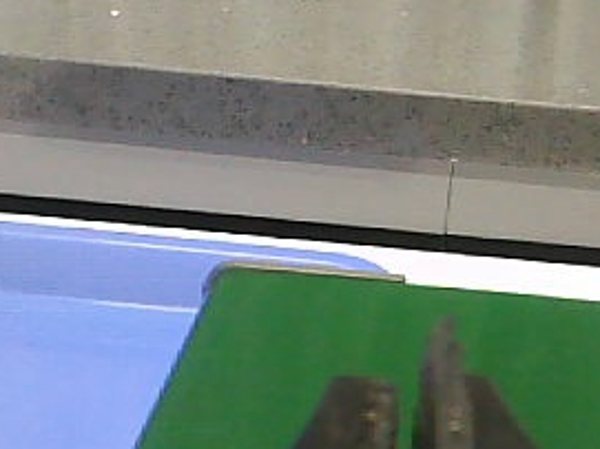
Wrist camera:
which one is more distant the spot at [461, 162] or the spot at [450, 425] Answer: the spot at [461, 162]
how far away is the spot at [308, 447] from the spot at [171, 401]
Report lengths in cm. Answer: approx. 26.6 centimetres
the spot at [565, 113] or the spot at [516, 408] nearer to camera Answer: the spot at [516, 408]
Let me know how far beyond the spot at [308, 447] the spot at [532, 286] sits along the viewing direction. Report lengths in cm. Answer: approx. 48.7 centimetres
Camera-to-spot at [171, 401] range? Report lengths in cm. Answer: approx. 35.9 centimetres
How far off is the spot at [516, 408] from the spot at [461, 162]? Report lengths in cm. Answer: approx. 26.4 centimetres
